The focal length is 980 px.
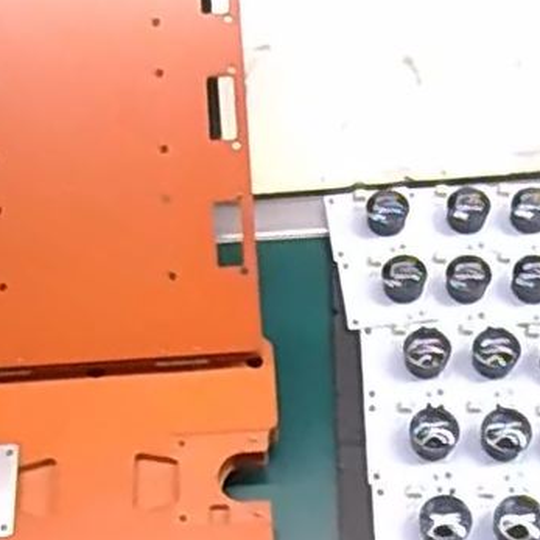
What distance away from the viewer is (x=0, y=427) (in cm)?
45.4

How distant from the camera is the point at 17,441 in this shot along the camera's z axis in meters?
0.451

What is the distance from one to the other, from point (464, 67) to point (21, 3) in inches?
10.68

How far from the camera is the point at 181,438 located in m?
0.449

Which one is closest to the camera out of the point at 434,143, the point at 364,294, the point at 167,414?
the point at 167,414

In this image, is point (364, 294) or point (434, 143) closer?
point (364, 294)

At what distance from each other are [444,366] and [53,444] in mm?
196

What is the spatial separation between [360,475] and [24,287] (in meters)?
0.183

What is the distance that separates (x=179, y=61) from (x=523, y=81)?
232 mm

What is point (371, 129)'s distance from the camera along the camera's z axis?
22.99 inches

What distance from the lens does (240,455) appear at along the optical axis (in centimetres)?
44.6

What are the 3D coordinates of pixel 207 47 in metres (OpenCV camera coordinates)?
(-0.030, -0.104, 0.468)

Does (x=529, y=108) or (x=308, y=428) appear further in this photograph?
(x=529, y=108)

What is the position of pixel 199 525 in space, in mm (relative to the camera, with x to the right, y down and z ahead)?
(-31, 113, 427)

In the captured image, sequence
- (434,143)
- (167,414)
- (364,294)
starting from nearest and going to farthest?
(167,414) < (364,294) < (434,143)

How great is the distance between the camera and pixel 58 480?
0.442 m

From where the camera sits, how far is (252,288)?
464mm

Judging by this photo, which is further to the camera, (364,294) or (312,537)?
(364,294)

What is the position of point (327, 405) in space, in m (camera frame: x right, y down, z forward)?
(0.029, 0.068, 0.490)

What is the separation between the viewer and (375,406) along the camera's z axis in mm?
484

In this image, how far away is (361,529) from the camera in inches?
17.80

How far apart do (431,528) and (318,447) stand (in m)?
0.067

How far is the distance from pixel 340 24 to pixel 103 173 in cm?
22.7
